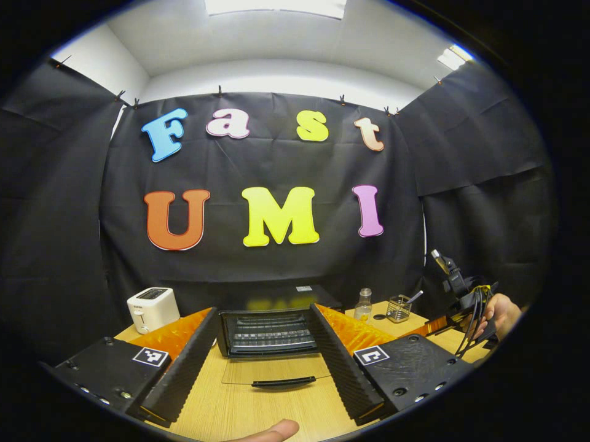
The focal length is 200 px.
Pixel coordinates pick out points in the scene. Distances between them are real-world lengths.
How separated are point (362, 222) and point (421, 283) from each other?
0.566 meters

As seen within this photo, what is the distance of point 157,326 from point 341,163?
1087 millimetres

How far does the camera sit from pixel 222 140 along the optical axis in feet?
2.648

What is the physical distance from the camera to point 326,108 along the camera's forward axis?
1.007 meters

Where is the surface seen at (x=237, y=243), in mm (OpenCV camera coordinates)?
(-227, 102, 751)

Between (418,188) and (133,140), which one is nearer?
(133,140)

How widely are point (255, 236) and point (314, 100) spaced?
974 mm

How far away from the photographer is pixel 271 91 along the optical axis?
3.129 ft

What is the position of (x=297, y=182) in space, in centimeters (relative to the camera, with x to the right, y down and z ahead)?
(1.6, -19.9, 88.4)

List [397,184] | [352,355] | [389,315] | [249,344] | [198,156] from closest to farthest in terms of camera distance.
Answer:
1. [352,355]
2. [249,344]
3. [389,315]
4. [198,156]
5. [397,184]

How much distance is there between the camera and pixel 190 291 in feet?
2.177

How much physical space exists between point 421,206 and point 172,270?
4.333ft

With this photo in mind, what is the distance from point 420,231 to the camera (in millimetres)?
954

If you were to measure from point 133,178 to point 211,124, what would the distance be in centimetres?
48.2

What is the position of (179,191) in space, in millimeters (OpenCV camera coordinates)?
(-486, -150, 725)

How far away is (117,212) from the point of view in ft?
1.878

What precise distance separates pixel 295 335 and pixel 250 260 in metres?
0.379

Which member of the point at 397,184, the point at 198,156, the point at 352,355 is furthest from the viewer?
the point at 397,184

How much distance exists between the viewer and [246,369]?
35.4 centimetres

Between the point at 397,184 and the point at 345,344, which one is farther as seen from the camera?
the point at 397,184

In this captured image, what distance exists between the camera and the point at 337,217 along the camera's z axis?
866mm

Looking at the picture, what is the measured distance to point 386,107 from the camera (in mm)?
1221

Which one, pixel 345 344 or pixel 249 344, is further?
pixel 249 344
